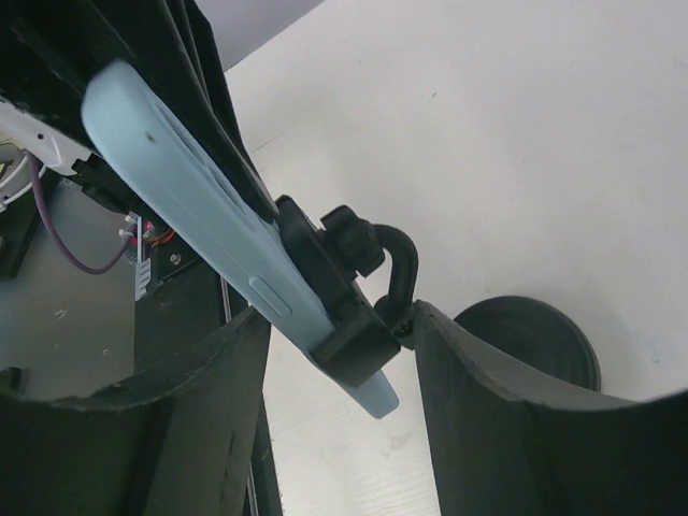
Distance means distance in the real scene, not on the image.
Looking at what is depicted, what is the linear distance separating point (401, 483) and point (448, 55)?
1.398 feet

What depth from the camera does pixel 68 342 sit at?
0.564 metres

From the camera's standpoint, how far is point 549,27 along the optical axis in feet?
1.351

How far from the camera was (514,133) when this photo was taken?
382mm

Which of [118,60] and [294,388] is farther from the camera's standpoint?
[294,388]

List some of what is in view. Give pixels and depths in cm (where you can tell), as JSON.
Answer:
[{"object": "phone", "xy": [194, 204], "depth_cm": 9.0}, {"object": "curved stem", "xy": [396, 263]}]

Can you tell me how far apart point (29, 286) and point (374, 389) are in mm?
738

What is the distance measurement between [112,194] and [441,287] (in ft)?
1.225

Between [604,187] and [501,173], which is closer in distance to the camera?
[604,187]

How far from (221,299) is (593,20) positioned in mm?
465

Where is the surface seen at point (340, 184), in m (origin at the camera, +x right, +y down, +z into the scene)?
(-0.005, -0.086, 0.455)

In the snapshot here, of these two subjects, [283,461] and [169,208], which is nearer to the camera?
[169,208]

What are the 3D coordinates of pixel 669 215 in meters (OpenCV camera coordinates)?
(0.233, -0.035, 0.298)

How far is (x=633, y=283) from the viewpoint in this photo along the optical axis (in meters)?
0.291

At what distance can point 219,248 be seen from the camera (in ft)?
0.325

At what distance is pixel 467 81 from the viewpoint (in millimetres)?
432

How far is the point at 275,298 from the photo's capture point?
0.370 ft

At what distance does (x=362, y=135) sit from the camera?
469 mm
